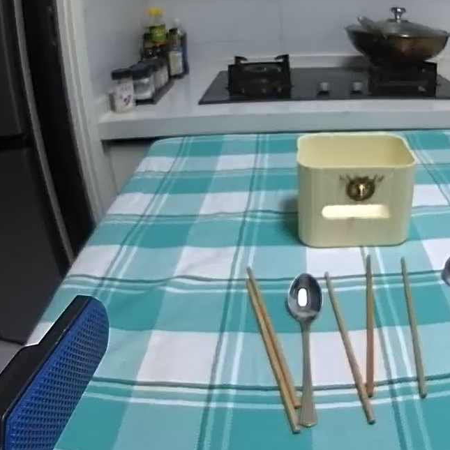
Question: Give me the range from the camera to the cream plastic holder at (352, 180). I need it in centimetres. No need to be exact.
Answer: 55 centimetres.

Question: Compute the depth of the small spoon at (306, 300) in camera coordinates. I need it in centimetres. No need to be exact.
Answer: 48 centimetres.

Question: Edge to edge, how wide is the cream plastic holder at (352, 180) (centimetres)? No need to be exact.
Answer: 15 centimetres.

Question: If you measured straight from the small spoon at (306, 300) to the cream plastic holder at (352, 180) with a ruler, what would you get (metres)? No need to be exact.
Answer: 0.17 metres.

